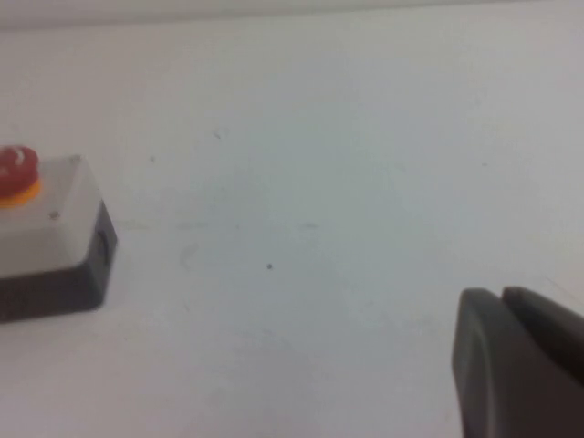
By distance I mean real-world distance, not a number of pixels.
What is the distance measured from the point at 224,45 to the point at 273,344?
44.2 centimetres

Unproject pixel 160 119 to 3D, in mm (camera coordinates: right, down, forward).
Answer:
(-116, -99, 514)

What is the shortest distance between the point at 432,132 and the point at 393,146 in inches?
1.39

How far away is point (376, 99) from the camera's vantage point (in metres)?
0.49

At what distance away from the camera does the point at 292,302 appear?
1.035ft

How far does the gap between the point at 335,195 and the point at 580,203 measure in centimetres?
15.5

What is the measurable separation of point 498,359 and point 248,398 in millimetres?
216

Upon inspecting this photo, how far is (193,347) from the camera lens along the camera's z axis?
30.0 cm

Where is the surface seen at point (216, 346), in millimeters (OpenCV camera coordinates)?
(-37, 66, 299)

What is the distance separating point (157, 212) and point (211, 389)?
16.3 cm

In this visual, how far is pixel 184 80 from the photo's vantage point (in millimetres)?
574

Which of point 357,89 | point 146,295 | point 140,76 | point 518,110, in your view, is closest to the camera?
point 146,295

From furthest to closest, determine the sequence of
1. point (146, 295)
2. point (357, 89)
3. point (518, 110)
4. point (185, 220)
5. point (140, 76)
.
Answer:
1. point (140, 76)
2. point (357, 89)
3. point (518, 110)
4. point (185, 220)
5. point (146, 295)

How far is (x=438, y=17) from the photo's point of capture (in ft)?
2.04

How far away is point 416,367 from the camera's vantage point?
0.891ft

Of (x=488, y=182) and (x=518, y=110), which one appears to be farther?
(x=518, y=110)

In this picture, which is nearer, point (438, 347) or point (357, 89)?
point (438, 347)

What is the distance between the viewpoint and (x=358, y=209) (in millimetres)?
374

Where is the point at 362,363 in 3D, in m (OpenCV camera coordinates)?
(0.039, 0.070, 0.278)

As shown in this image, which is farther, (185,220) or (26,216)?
(185,220)

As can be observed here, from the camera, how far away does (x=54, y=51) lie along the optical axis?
0.69 m

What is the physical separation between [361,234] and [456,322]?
87 mm

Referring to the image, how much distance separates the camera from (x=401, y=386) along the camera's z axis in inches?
10.42
